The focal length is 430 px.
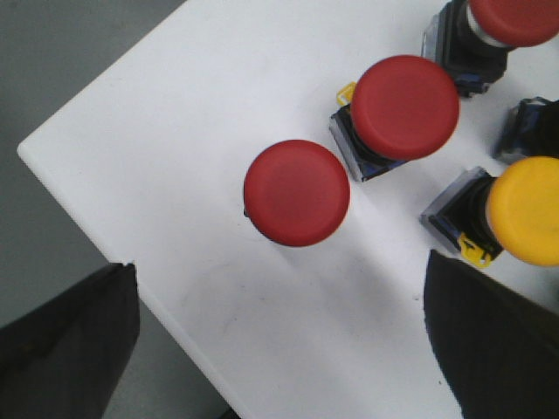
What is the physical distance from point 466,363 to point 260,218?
0.080 meters

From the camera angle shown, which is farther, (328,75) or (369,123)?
(328,75)

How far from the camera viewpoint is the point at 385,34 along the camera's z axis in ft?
0.769

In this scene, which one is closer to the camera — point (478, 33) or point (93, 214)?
point (478, 33)

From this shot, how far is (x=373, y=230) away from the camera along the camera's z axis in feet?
0.736

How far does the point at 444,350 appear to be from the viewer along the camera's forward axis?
102 mm

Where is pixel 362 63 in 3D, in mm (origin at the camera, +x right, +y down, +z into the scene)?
(45, -69, 233)

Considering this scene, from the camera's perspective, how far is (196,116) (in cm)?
23.0

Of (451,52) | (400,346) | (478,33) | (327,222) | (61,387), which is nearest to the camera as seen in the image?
(61,387)

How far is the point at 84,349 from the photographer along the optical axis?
8.2 centimetres

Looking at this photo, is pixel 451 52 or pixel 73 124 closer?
pixel 451 52

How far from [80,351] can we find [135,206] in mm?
151

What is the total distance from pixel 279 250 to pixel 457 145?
0.360 feet

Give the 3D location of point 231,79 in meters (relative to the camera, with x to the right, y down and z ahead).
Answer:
(-0.026, -0.060, 0.232)

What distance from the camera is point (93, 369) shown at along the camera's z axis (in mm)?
86

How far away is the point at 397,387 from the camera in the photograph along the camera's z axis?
0.709 feet

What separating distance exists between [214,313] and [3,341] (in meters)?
0.158

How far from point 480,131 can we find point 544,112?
0.035 metres

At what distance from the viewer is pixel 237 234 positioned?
224 mm

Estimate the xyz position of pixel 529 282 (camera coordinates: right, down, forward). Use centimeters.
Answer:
(12.8, 4.7, 22.1)

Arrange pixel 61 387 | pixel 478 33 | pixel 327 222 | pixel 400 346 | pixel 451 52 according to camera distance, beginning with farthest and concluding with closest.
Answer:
pixel 400 346 → pixel 451 52 → pixel 478 33 → pixel 327 222 → pixel 61 387

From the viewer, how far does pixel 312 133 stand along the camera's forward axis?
0.229 metres

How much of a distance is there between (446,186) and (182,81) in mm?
151
